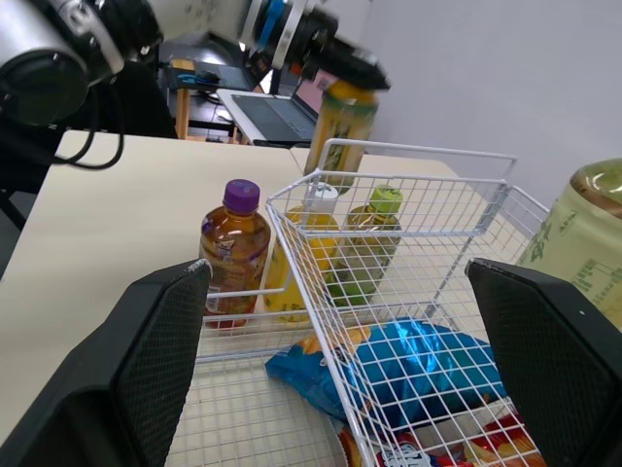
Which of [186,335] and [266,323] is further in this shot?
[266,323]

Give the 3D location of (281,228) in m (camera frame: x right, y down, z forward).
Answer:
(-0.020, -0.004, 0.245)

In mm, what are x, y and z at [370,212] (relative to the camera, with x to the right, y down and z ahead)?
(55, -22, 365)

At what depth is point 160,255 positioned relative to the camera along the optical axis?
0.431 meters

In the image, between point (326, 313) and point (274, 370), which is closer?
point (326, 313)

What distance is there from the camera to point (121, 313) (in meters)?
0.067

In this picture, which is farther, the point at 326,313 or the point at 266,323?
the point at 266,323

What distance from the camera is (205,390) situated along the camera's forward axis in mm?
322

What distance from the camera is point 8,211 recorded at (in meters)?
0.991

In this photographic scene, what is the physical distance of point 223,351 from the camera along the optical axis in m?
0.355

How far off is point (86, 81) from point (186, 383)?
280 millimetres

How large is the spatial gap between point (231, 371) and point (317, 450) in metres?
0.101

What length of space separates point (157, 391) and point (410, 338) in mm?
239

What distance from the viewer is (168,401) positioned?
2.85 inches

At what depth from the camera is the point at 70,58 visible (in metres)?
0.255

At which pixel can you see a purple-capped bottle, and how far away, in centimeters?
(234, 253), 31.8 centimeters

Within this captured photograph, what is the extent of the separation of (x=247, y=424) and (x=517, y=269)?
11.06 inches

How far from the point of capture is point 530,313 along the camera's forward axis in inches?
2.98
